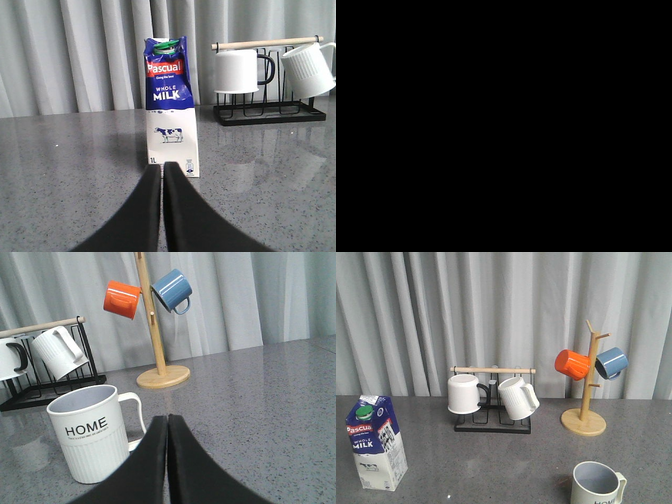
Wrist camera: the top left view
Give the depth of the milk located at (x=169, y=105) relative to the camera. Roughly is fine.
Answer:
About 35 cm.
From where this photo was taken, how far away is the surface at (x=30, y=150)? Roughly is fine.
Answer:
Maybe 53 cm.
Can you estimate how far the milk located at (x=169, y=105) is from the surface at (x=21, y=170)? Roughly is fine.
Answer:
About 29 cm, straight-line.
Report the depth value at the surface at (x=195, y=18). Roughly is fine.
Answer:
Somewhere near 73 cm.
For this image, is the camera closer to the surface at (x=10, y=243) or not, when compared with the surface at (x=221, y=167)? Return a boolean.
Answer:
true
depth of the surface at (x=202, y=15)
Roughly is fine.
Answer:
It's about 73 cm away.
